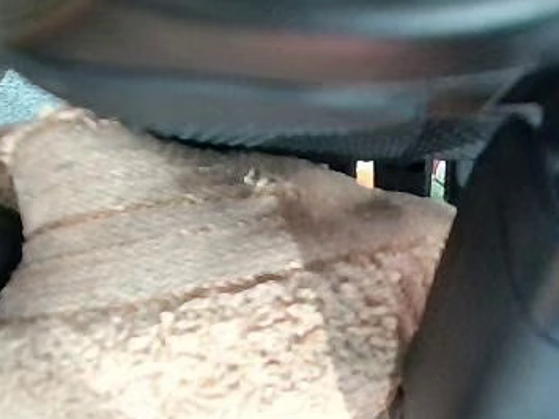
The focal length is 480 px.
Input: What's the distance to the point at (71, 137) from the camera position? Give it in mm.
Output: 98 millimetres
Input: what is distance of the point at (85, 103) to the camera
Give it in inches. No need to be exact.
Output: 3 inches
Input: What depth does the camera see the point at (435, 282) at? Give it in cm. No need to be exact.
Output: 7 centimetres
